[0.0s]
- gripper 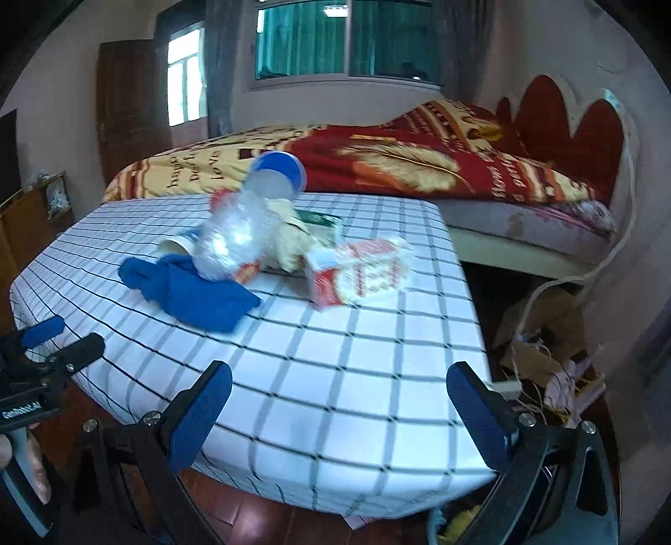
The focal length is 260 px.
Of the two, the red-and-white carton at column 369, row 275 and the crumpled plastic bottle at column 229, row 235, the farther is the red-and-white carton.
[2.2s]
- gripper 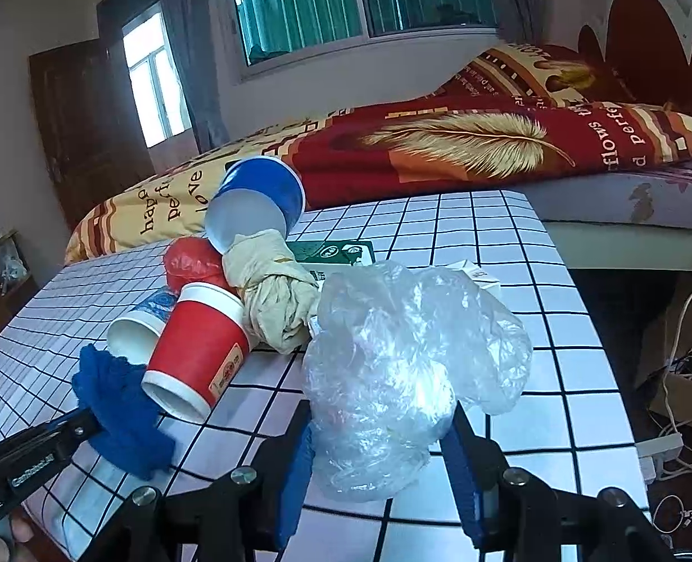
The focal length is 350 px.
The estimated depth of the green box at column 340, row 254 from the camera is 26.3 cm.
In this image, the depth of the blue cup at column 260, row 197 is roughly 24.9 cm.
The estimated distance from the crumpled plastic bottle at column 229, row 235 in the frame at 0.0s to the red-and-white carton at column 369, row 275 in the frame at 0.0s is 14.0 cm.
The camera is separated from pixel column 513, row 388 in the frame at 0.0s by 55.5 cm.
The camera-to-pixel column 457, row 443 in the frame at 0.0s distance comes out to 14.4 cm.
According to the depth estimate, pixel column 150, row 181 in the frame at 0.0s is 64.9 cm from the camera.
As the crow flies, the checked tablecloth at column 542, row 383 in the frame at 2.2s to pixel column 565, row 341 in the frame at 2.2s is 4.4 cm.
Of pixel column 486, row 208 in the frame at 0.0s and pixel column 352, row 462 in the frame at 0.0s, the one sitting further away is pixel column 486, row 208 in the frame at 0.0s.
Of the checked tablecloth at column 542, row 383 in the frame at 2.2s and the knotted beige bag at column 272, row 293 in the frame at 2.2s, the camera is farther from the knotted beige bag.
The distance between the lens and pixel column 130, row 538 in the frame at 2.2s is 4.7 cm.
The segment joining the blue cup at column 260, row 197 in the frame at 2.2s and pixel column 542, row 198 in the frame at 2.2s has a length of 46.2 cm.
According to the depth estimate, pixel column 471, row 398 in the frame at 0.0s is 8.2 cm from the camera.
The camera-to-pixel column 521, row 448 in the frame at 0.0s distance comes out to 5.1 cm.
